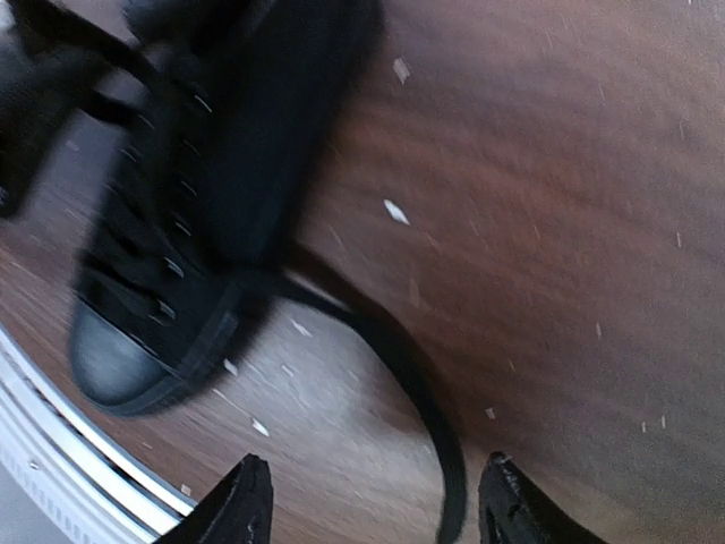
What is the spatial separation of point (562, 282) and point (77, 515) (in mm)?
347

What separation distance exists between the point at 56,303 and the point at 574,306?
11.78 inches

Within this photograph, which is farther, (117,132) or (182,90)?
(117,132)

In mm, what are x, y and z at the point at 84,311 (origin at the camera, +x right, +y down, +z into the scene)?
(-126, 19, 138)

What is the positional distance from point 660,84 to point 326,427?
0.24m

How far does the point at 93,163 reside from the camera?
0.641 feet

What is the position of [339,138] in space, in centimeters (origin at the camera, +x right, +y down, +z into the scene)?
(-1.3, -5.9, 16.8)

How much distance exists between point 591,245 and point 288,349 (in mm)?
141

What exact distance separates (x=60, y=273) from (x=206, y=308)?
0.494ft

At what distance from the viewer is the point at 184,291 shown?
137mm

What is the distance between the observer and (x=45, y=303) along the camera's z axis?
19.9cm

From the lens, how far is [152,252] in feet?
0.43

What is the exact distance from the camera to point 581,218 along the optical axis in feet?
0.49

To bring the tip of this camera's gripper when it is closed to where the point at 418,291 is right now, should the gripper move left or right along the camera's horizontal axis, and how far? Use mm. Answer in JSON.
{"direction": "right", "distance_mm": 19}

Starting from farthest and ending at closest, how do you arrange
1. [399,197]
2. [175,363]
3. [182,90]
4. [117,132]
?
1. [117,132]
2. [399,197]
3. [175,363]
4. [182,90]

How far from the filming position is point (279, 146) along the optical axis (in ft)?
0.45

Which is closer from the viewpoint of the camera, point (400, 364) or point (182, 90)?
point (182, 90)

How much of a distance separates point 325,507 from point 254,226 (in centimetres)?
13.4

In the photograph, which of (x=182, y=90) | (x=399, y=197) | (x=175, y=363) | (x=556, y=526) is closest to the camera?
(x=556, y=526)

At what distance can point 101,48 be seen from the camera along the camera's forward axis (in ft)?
0.26

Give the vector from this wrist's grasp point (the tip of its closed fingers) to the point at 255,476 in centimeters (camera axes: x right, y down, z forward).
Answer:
(-2.9, -0.5, -1.2)

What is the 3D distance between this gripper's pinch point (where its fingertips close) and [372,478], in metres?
0.08

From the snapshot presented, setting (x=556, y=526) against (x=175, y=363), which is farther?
(x=175, y=363)

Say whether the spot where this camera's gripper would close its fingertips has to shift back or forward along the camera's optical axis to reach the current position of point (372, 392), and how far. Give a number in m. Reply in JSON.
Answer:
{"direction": "forward", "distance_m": 0.068}

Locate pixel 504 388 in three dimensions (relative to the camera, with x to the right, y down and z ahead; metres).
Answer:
(0.058, 0.050, 0.151)

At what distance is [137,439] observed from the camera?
0.590ft

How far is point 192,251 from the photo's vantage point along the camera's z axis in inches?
5.28
